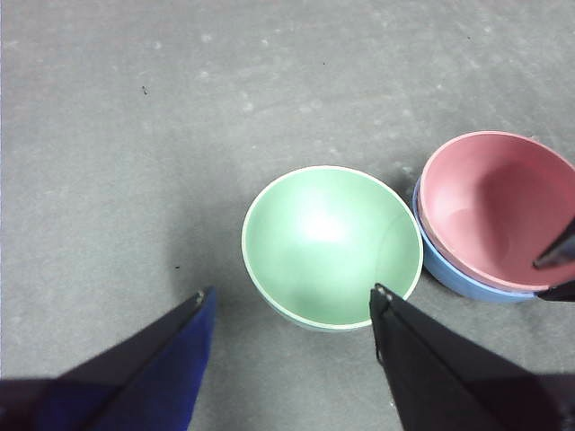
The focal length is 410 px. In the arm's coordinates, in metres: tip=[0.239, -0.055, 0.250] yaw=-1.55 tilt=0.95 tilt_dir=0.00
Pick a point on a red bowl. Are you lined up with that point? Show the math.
Red bowl: pixel (493, 206)
Going straight down, the gripper lands at: (284, 417)
Error right in the image ≈ 0.214 m
Error up in the image ≈ 0.195 m
Image right, in the arm's axes = (cos(yaw), sin(yaw)) = (cos(-1.55), sin(-1.55)) = (0.021, -1.000)
Image up, in the arm's axes = (-sin(yaw), cos(yaw)) = (1.000, 0.021)
Move = error right × image right + error up × image up = 0.214 × (0.021, -1.000) + 0.195 × (1.000, 0.021) = (0.199, -0.210) m
Goal = tip + move = (0.239, -0.055) + (0.199, -0.210) = (0.438, -0.265) m
Length of the move = √(0.199² + (-0.210)²) = 0.289 m
Lined up (within 0.02 m)? 0.289 ≥ 0.02, so no
